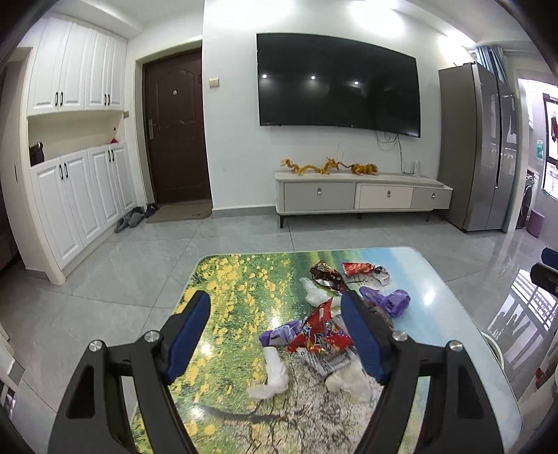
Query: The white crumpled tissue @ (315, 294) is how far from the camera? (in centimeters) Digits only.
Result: 35.8
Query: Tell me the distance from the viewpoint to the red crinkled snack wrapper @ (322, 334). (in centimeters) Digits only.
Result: 24.4
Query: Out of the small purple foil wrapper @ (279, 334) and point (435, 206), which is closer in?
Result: small purple foil wrapper @ (279, 334)
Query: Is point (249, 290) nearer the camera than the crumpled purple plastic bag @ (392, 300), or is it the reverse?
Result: crumpled purple plastic bag @ (392, 300)
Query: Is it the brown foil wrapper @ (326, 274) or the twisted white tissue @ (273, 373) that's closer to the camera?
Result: twisted white tissue
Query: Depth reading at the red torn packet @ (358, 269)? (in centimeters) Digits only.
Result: 42.5
